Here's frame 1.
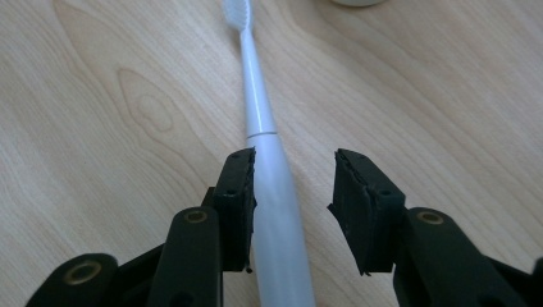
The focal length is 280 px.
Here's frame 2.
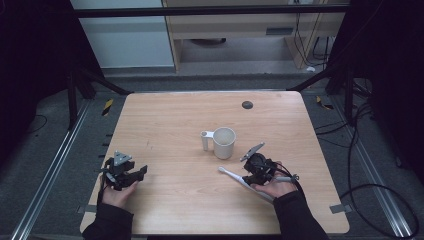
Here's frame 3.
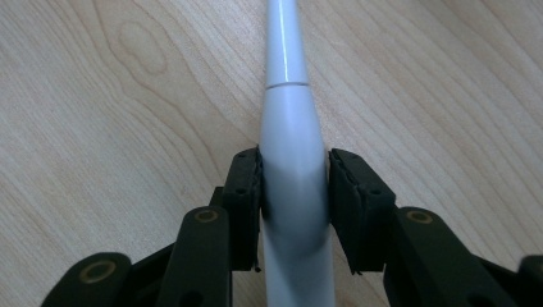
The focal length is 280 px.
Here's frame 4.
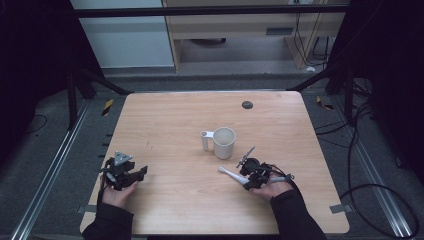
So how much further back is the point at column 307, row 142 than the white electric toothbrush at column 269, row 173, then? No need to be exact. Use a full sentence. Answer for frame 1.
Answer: The point at column 307, row 142 sits deeper in the scene than the white electric toothbrush at column 269, row 173, by 33 millimetres.
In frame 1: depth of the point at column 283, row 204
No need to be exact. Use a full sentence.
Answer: The distance between the lens and the point at column 283, row 204 is 117 millimetres.
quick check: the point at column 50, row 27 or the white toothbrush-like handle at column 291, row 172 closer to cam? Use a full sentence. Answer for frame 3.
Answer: Of the point at column 50, row 27 and the white toothbrush-like handle at column 291, row 172, the camera is closer to the white toothbrush-like handle at column 291, row 172.
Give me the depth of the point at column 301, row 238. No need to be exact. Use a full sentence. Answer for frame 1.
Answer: Seen from the camera, the point at column 301, row 238 lies at a depth of 134 millimetres.
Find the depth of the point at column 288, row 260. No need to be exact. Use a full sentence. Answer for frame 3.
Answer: The depth at the point at column 288, row 260 is 88 millimetres.
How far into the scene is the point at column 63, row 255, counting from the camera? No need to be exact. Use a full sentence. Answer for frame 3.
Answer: The depth at the point at column 63, row 255 is 114 millimetres.
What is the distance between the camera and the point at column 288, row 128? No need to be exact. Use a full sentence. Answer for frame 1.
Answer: In camera coordinates, the point at column 288, row 128 has a depth of 152 millimetres.
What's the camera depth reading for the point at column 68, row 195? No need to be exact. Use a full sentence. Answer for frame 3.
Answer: Judging by eye, the point at column 68, row 195 is 113 millimetres from the camera.
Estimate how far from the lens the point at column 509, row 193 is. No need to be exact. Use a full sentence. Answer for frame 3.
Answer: The photo places the point at column 509, row 193 at a depth of 114 millimetres.
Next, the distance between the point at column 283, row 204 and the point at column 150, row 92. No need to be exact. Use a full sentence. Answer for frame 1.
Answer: The vector from the point at column 283, row 204 to the point at column 150, row 92 has a length of 96 millimetres.
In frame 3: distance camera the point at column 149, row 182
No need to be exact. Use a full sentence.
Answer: Judging by eye, the point at column 149, row 182 is 113 millimetres from the camera.
